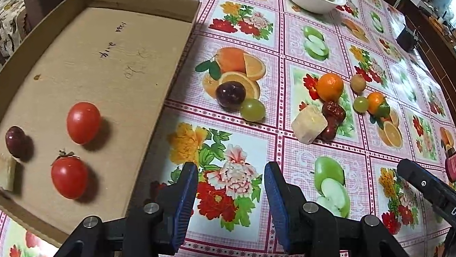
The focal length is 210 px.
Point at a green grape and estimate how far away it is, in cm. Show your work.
Position in the image: (252, 109)
Edge pixels: (252, 98), (252, 122)
Apparent size = 122 − 98 = 24 px
True size ≈ 2.3 cm
Distance from the camera = focal length × true size ÷ apparent size = 210 × 2.3 ÷ 24 = 20.1 cm
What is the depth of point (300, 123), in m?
0.20
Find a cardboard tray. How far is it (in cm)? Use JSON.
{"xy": [111, 66], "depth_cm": 20.5}
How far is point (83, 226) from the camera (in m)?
0.06
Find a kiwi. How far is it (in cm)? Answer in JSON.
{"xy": [357, 82], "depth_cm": 26.6}
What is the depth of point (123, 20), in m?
0.25
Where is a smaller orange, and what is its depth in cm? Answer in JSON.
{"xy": [376, 102], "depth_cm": 24.1}
